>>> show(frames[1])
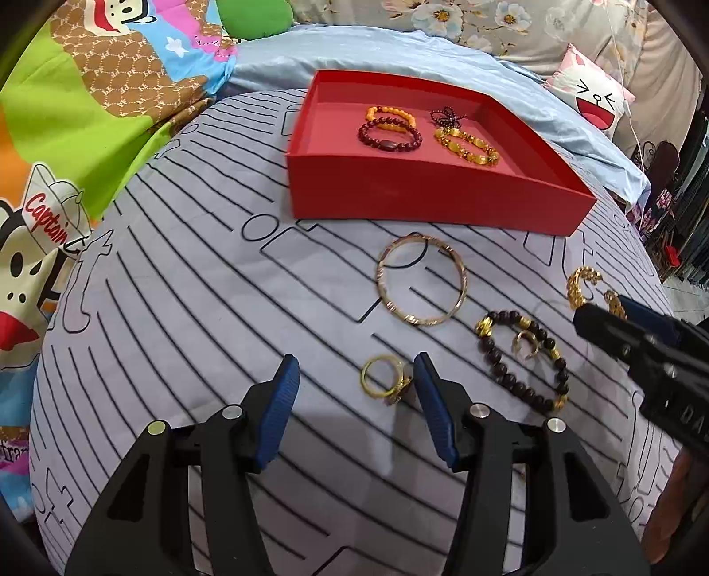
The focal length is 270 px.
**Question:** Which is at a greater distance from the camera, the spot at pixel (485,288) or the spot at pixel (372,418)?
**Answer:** the spot at pixel (485,288)

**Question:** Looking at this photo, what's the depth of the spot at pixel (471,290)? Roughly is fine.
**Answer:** ~16 cm

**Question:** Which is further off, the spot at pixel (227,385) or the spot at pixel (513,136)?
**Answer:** the spot at pixel (513,136)

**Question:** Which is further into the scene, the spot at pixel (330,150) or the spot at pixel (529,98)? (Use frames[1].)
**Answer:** the spot at pixel (529,98)

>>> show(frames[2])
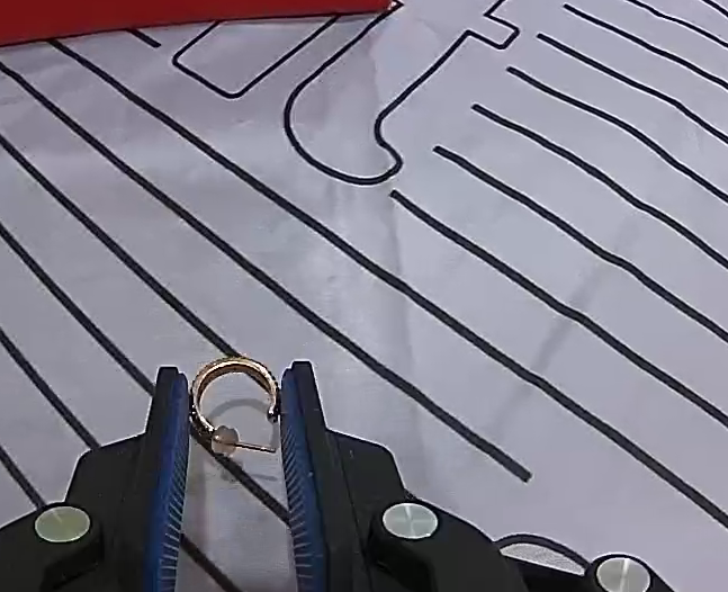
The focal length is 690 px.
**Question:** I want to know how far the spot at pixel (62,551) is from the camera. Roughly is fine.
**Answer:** ~7 cm

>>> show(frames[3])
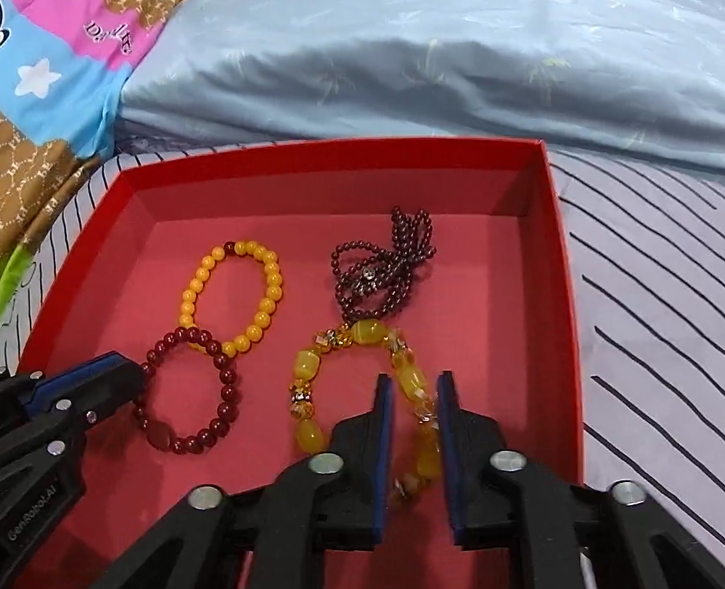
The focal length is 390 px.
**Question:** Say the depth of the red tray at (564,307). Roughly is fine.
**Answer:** ~11 cm

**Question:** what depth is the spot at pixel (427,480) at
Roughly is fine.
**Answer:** ~13 cm

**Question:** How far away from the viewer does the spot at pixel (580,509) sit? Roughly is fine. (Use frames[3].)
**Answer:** ~6 cm

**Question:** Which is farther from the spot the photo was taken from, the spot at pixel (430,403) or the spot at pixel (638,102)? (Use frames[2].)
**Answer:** the spot at pixel (638,102)

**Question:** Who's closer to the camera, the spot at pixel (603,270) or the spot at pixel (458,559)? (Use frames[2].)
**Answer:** the spot at pixel (458,559)

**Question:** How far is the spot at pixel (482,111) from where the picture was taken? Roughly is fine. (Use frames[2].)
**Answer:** ~19 cm

